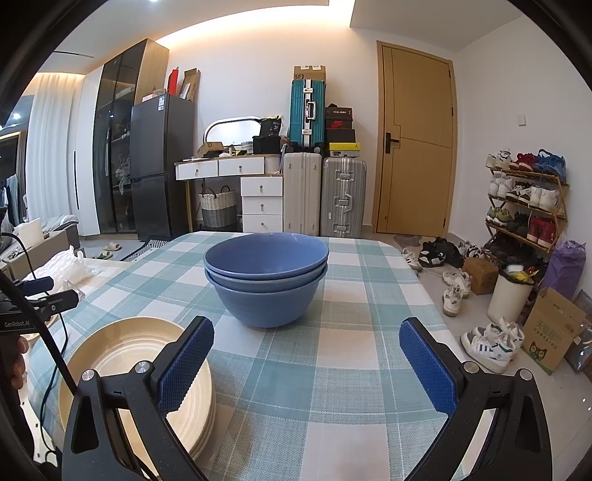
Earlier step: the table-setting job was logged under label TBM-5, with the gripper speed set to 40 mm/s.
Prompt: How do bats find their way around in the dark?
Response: Most bats use echolocation, making high-pitched calls and listening for the echoes.

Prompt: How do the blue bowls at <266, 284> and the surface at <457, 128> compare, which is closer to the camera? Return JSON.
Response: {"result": "blue bowls at <266, 284>"}

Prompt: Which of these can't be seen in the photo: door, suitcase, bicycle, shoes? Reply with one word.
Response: Bicycle

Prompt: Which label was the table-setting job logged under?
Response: Label TBM-5

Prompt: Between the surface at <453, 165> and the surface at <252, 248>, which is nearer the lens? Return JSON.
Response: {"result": "surface at <252, 248>"}

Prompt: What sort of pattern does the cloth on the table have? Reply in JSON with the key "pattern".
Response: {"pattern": "checked"}

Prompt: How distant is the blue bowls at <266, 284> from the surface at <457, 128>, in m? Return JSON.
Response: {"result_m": 2.80}

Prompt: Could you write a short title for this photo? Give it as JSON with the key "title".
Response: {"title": "Dining Table in a Lived-In Room"}

